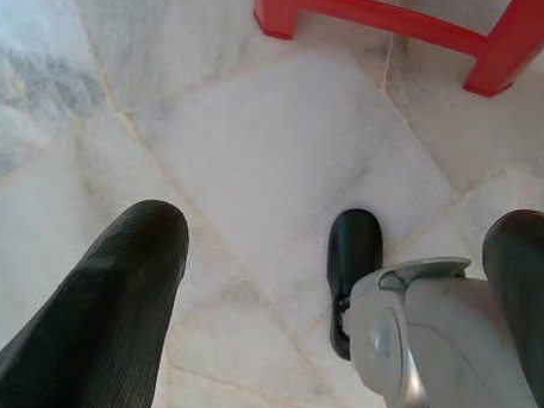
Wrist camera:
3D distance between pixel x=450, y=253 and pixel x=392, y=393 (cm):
36.6
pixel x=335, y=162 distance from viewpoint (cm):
61.8
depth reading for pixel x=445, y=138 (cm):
61.5
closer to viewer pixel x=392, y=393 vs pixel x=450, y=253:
pixel x=392, y=393
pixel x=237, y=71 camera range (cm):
64.1
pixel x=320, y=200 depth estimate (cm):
61.9
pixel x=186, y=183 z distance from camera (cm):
63.4
